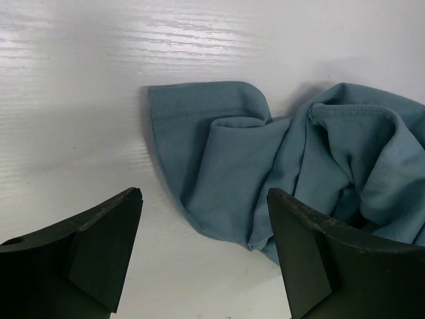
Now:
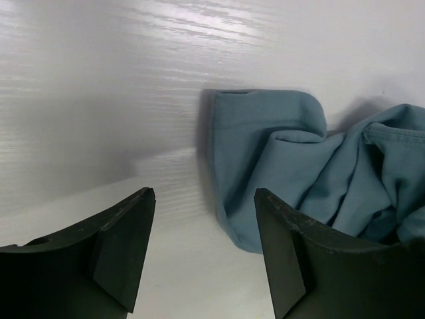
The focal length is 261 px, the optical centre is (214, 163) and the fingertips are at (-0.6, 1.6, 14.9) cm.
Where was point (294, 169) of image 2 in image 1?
[242, 154]
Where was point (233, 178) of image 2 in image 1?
[183, 167]
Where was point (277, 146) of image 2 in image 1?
[220, 132]
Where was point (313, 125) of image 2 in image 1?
[255, 111]
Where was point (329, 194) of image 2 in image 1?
[284, 175]
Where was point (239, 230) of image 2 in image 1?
[202, 219]
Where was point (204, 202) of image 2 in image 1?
[160, 193]
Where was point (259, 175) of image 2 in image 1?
[208, 161]
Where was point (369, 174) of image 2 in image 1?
[321, 152]
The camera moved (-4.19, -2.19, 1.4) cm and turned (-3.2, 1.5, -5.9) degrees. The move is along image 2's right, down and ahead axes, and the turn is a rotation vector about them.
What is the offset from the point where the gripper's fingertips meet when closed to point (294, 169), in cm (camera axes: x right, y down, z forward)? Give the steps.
Same point in image 1: (242, 154)
Lens distortion: small
Corrected for the turn = (242, 154) rotated by (3.2, -1.5, 5.9) degrees = (237, 142)
Disparity in x = 237 − 294 = -57 px
Pixels from centre = 237 − 214 = 23 px
Depth = (focal length × move right − pixels from centre × move ahead) ÷ disparity = (261 × (-4.19) − 23 × 1.4) ÷ (-57) = (-1093.59 − 32.2) ÷ (-57) = -1125.79 ÷ (-57) = 19.8 cm
Right of the camera = (x − centre x) × depth ÷ focal length = (294 − 214) × 19.8 ÷ 261 = 6.1 cm
Down from the camera = (y − centre y) × depth ÷ focal length = (169 − 163) × 19.8 ÷ 261 = 0.5 cm
Offset = (right, down, depth) − fingertips = (6.1, 0.5, 19.8) − (-0.6, 1.6, 14.9) = (6.7, -1.1, 4.9) cm
Between the fingers? no
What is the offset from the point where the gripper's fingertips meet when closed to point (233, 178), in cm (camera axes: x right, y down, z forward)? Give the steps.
Same point in image 1: (183, 167)
Lens distortion: small
Corrected for the turn = (183, 167) rotated by (3.2, -1.5, 5.9) degrees = (177, 149)
Disparity in x = 177 − 233 = -56 px
Pixels from centre = 177 − 214 = -37 px
Depth = (focal length × move right − pixels from centre × move ahead) ÷ disparity = (261 × (-4.19) − (-37) × 1.4) ÷ (-56) = (-1093.59 − (-51.8)) ÷ (-56) = -1041.79 ÷ (-56) = 18.6 cm
Right of the camera = (x − centre x) × depth ÷ focal length = (233 − 214) × 18.6 ÷ 261 = 1.4 cm
Down from the camera = (y − centre y) × depth ÷ focal length = (178 − 163) × 18.6 ÷ 261 = 1.1 cm
Offset = (right, down, depth) − fingertips = (1.4, 1.1, 18.6) − (-0.6, 1.6, 14.9) = (2.0, -0.5, 3.7) cm
Between the fingers? no
